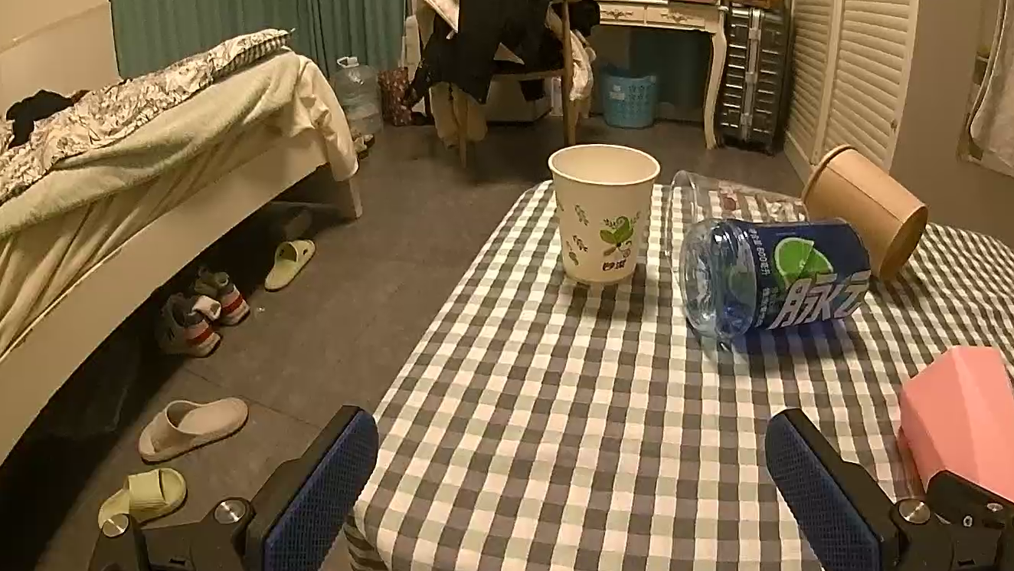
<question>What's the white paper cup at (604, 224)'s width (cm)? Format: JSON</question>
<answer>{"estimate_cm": 5.7}</answer>
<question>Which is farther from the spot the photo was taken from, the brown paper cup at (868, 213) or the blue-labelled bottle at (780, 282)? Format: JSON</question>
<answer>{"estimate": "brown paper cup"}</answer>
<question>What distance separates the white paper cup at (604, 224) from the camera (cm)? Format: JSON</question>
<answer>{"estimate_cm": 28.6}</answer>
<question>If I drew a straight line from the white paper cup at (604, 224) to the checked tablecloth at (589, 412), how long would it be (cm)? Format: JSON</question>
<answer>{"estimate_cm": 11.6}</answer>
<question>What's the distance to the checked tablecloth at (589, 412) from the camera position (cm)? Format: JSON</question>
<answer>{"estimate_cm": 22.5}</answer>
